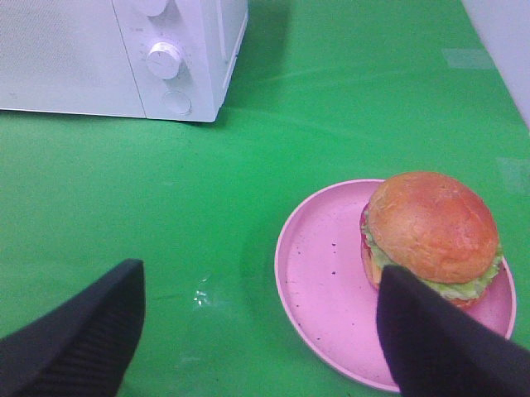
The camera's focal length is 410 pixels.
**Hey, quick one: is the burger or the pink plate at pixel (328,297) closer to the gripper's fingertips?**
The burger

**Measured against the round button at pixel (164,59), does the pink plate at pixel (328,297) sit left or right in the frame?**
Right

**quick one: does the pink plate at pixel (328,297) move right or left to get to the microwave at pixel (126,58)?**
Left

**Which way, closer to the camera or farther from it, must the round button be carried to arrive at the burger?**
Closer

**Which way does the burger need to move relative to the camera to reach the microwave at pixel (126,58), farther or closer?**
Farther

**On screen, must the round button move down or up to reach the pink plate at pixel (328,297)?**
Down

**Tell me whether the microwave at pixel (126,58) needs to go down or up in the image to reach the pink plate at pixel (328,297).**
Down

